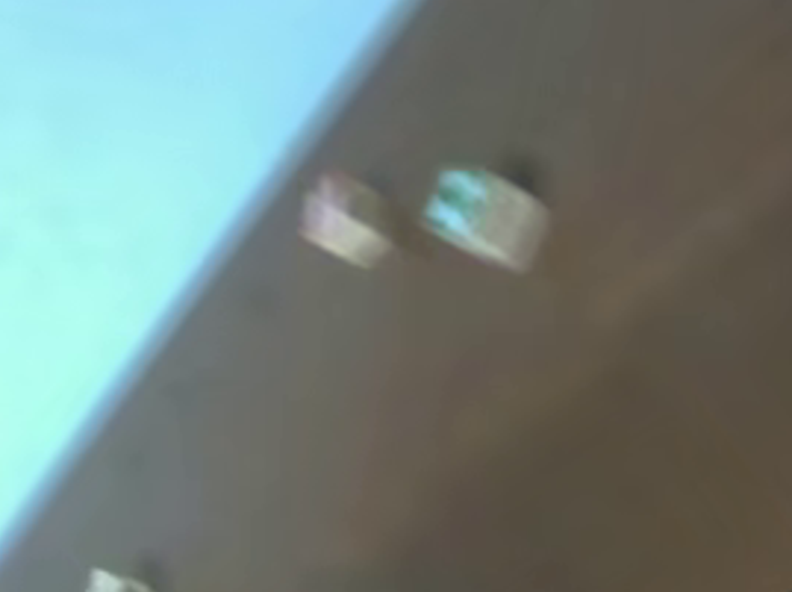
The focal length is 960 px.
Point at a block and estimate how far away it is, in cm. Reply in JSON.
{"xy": [484, 216], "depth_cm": 39.4}
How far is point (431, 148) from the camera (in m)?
0.502
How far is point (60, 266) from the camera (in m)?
0.811
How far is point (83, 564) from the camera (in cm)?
73.2
